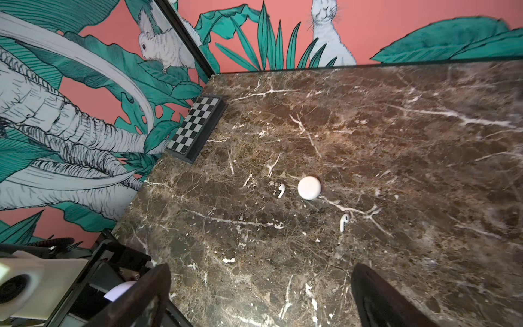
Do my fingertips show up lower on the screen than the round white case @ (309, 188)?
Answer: Yes.
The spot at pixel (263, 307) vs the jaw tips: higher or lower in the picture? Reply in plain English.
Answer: The spot at pixel (263, 307) is lower in the picture.
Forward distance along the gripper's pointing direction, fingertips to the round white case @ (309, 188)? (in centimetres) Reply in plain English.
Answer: Projected onto the approach axis, the distance from the fingertips to the round white case @ (309, 188) comes to 27.3 centimetres.
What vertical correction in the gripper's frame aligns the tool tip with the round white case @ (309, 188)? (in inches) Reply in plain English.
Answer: In the tool frame, the vertical correction needed to align with the round white case @ (309, 188) is 4.9 inches down.
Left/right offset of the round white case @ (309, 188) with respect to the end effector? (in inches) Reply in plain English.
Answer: The sideways correction needed to align the end effector with the round white case @ (309, 188) is 4.4 inches right.
